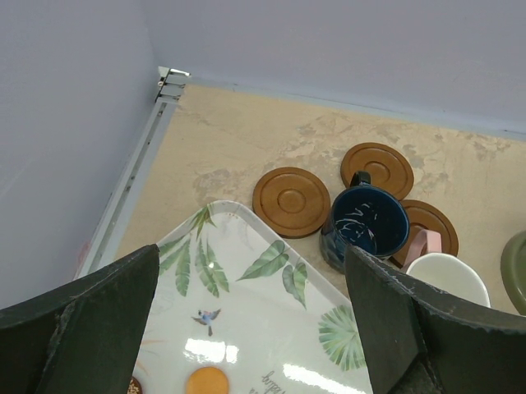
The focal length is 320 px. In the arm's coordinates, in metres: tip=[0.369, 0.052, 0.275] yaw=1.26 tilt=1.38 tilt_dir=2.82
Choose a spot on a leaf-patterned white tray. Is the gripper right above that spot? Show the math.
Leaf-patterned white tray: at (242, 307)
Where the gripper would land: (246, 333)
Gap right in the picture ≈ -0.006 m
Gap up in the picture ≈ 0.029 m
Picture right, in the arm's axes = (cos(yaw), sin(yaw)) = (cos(1.26), sin(1.26)) = (0.306, 0.952)
Picture up, in the arm's axes = (-sin(yaw), cos(yaw)) = (-0.952, 0.306)
Move = gap right · picture right + gap up · picture up = -0.006 · (0.306, 0.952) + 0.029 · (-0.952, 0.306) = (-0.029, 0.003) m
New position = tip + move = (0.369, 0.052) + (-0.029, 0.003) = (0.340, 0.055) m
Length of the move = √((-0.029)² + 0.003²) = 0.029 m
Lined up (within 0.02 m)? 0.029 ≥ 0.02, so no
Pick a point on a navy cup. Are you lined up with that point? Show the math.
Navy cup: at (367, 219)
Where the gripper would land: (246, 333)
Gap right in the picture ≈ 0.150 m
Gap up in the picture ≈ 0.131 m
Picture right, in the arm's axes = (cos(yaw), sin(yaw)) = (cos(1.26), sin(1.26)) = (0.306, 0.952)
Picture up, in the arm's axes = (-sin(yaw), cos(yaw)) = (-0.952, 0.306)
Move = gap right · picture right + gap up · picture up = 0.150 · (0.306, 0.952) + 0.131 · (-0.952, 0.306) = (-0.079, 0.183) m
New position = tip + move = (0.369, 0.052) + (-0.079, 0.183) = (0.290, 0.235) m
Length of the move = √((-0.079)² + 0.183²) = 0.199 m
Lined up (within 0.02 m)? 0.199 ≥ 0.02, so no
